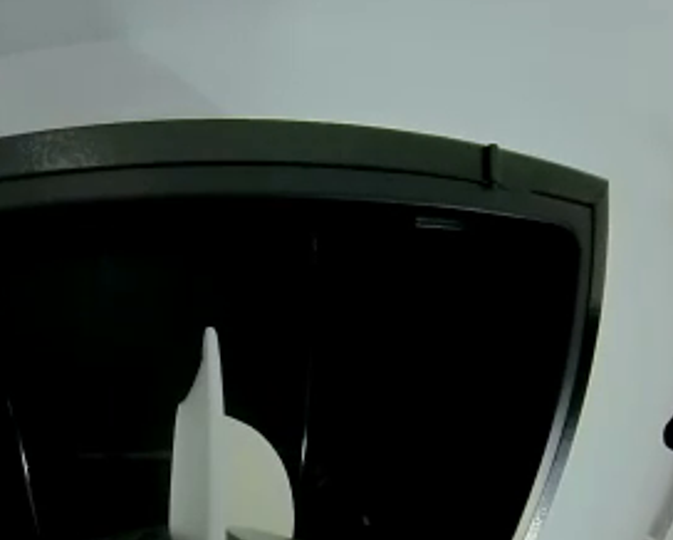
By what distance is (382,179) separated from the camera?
0.17 meters

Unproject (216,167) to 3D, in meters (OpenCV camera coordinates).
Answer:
(-0.045, -0.042, 0.143)

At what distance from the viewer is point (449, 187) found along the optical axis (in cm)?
18.4

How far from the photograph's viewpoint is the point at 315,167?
159mm

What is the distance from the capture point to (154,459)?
0.39m

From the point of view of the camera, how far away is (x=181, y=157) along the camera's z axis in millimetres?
137

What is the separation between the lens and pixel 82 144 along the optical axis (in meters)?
0.12

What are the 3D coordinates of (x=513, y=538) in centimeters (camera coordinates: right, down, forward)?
(13.6, 17.2, 22.5)

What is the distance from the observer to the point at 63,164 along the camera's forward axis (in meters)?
0.12

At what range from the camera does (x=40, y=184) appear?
0.378 ft

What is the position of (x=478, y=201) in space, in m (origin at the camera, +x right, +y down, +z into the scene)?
(0.069, -0.033, 0.190)

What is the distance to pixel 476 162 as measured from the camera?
188 millimetres
